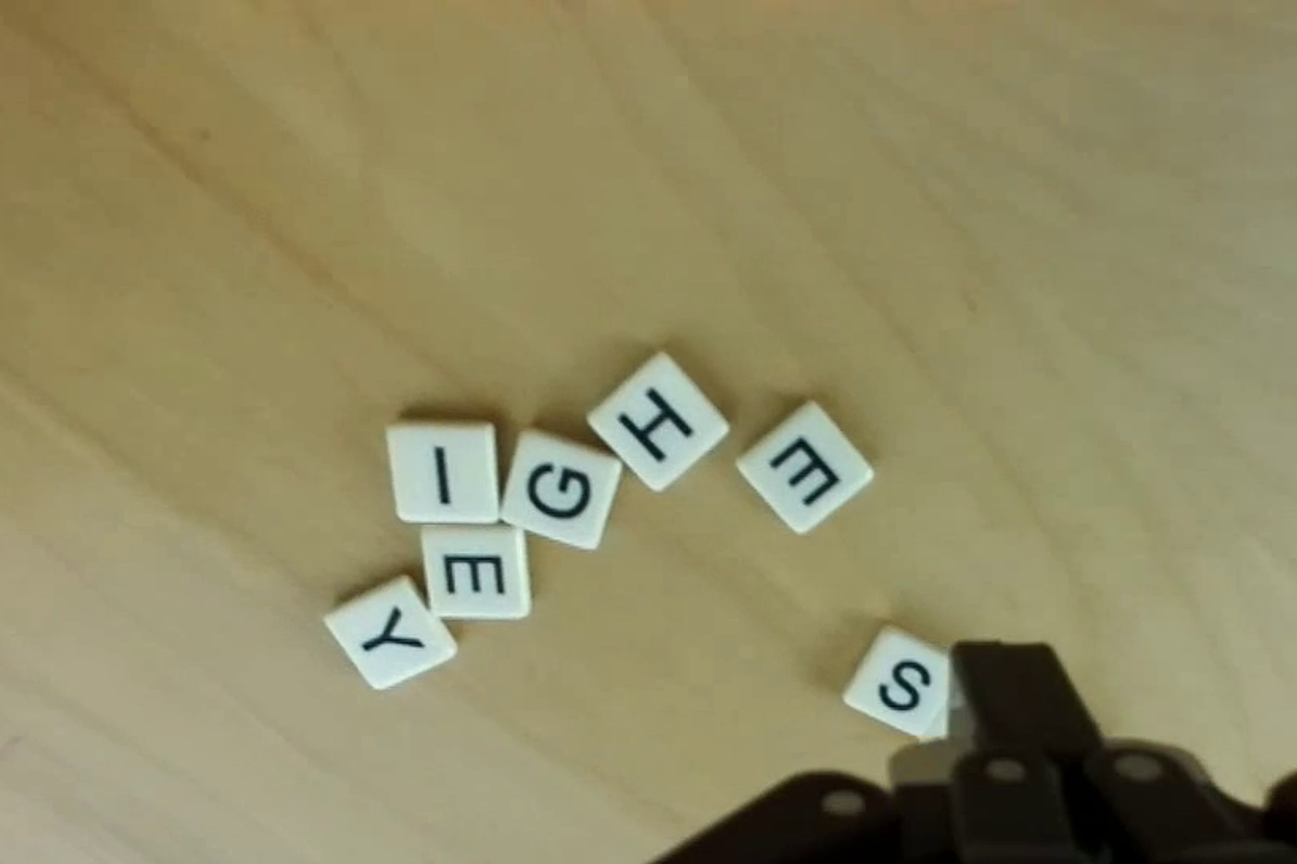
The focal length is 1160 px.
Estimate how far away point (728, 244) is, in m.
0.20
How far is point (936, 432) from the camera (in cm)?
21.5
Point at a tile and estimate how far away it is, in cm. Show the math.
Pixel: (658, 422)
Edges: (622, 382), (695, 464)
Span in the image = sqrt((695 - 622)**2 + (464 - 382)**2) = 110 px
Real span ~ 1.9 cm
Distance from the camera = focal length * real span / span in the image = 1160 * 1.9 / 110 = 20.0 cm
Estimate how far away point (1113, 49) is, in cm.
18.8
